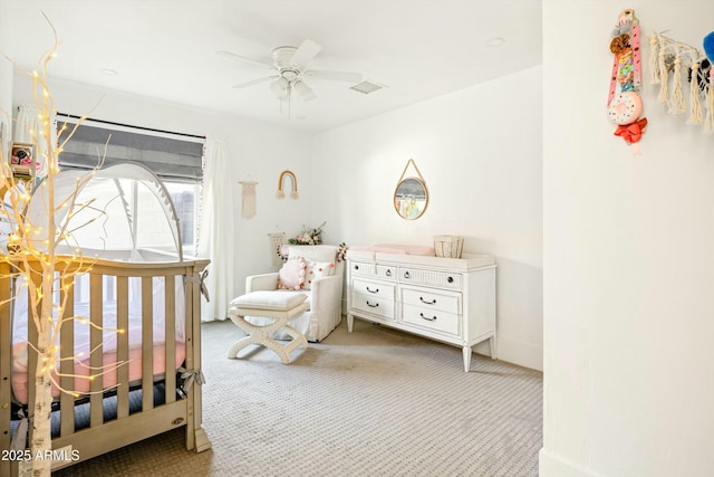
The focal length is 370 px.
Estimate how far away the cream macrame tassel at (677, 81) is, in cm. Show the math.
Endpoints: (678, 55), (678, 114)
True size: about 20.6 cm
Size in the image = 114 - 55 = 59 px
Distance = focal length * true size / size in the image = 370 * 20.6 / 59 = 129.2 cm
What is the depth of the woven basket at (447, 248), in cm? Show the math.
Endpoints: (433, 245), (463, 245)
True size: about 26.4 cm
Size in the image = 463 - 433 = 30 px
Distance = focal length * true size / size in the image = 370 * 26.4 / 30 = 325.6 cm
